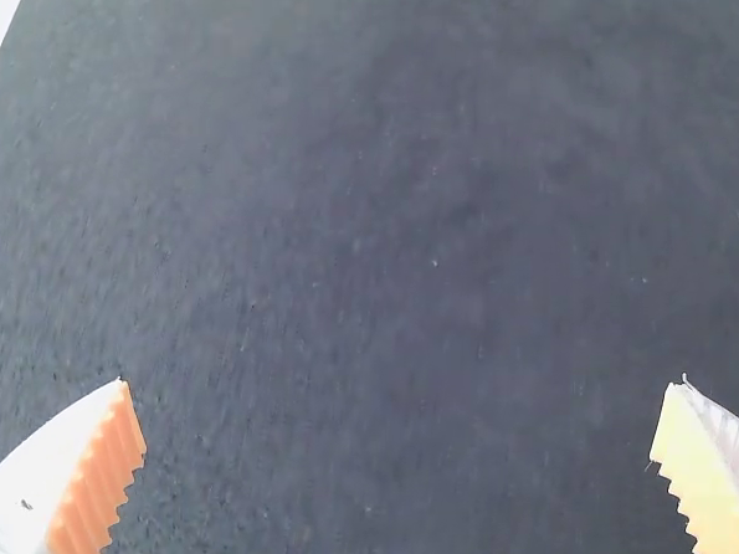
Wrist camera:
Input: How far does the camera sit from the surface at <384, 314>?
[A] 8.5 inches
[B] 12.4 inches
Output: B
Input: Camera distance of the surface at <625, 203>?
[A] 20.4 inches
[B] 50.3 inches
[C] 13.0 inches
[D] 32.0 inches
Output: C
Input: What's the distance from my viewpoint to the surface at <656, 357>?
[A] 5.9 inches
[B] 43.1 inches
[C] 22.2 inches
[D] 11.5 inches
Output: D
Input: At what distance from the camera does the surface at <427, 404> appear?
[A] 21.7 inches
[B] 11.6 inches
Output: B
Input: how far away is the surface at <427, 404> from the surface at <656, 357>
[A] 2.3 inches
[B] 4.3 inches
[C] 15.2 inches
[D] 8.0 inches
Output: B
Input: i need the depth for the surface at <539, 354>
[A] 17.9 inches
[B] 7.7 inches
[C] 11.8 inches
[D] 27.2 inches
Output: C
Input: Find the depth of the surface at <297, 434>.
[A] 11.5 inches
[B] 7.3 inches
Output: A
